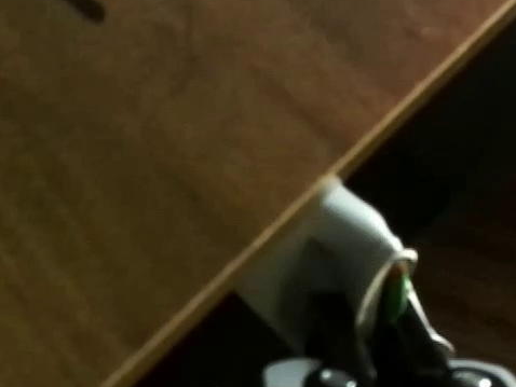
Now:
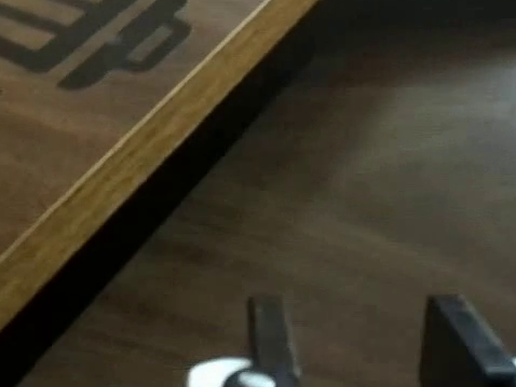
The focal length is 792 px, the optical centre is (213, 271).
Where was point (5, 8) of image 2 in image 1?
out of view
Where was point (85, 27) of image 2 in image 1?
out of view
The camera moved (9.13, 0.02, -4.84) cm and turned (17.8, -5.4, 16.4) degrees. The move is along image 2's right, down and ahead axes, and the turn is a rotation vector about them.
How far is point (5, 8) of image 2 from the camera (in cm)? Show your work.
In image 1: out of view, so can't triangulate
Estimated depth ≈ 24.5 cm
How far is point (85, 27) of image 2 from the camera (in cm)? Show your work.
In image 1: out of view, so can't triangulate
Estimated depth ≈ 23.8 cm
